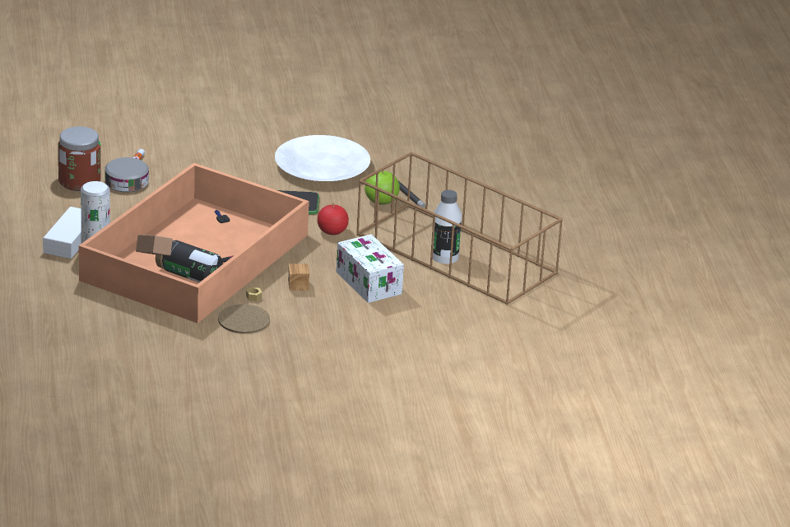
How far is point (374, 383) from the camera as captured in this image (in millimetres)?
4975

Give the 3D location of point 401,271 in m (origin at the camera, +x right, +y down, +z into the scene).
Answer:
(0.013, 0.014, 5.208)

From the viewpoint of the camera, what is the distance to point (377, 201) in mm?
5341

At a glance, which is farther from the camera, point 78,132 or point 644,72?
point 644,72

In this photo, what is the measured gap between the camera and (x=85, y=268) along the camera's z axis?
17.060 ft

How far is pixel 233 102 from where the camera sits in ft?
19.200

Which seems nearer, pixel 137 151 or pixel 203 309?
pixel 203 309

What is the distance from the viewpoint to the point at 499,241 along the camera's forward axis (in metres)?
5.387

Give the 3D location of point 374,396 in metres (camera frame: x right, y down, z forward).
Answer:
(-0.035, 0.231, 4.940)

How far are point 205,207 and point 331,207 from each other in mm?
256

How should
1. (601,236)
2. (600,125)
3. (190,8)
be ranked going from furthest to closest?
(190,8) > (600,125) > (601,236)

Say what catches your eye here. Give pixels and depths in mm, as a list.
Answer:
- jar (189, 261): 5200 mm
- coaster (243, 319): 5128 mm

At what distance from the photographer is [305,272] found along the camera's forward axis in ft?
17.117

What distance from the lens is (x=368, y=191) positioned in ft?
18.019

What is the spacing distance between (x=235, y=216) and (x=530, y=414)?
2.739 ft

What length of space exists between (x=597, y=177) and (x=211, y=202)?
77.8 centimetres

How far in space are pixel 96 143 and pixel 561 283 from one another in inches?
37.08

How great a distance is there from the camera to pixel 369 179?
549.6 centimetres
